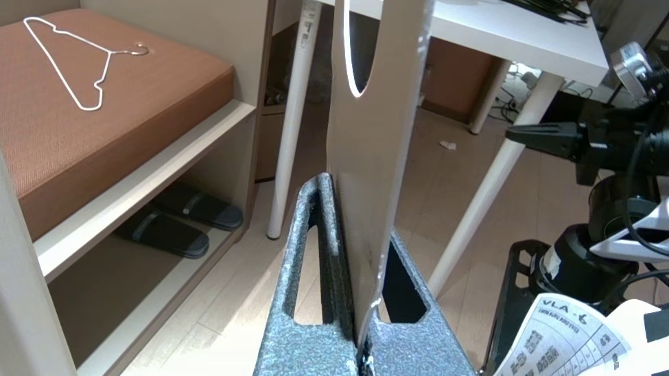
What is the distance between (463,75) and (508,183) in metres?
0.513

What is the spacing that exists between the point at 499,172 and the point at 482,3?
1.089ft

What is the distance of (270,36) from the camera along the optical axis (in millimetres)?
923

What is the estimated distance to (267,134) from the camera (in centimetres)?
133.4

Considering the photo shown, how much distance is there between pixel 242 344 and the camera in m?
1.006

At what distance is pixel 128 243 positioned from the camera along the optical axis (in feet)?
3.490

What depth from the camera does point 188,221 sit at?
1.147 meters

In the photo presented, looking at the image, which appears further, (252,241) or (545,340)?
(252,241)

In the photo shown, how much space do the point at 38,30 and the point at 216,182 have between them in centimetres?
52.3

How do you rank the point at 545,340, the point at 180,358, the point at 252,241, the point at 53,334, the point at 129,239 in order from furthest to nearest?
the point at 252,241, the point at 129,239, the point at 180,358, the point at 53,334, the point at 545,340

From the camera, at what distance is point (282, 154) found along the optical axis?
109.0 centimetres

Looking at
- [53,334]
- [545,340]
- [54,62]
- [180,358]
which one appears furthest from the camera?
[180,358]

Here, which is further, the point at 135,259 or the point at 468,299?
the point at 468,299

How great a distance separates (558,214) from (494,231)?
1.157 ft

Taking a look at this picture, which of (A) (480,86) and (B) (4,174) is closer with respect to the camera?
(B) (4,174)

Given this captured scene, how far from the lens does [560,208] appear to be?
70.28 inches

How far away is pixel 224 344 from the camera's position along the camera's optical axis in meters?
0.991

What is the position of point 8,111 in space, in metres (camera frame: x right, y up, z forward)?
(-0.515, 0.121, 0.662)

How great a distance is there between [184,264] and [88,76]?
19.18 inches

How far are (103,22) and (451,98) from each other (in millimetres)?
1501

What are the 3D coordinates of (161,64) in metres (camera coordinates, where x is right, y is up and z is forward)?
(-0.351, 0.250, 0.884)

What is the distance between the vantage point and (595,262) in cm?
53.8

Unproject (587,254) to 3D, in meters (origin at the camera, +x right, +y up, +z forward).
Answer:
(0.295, -0.079, 0.543)
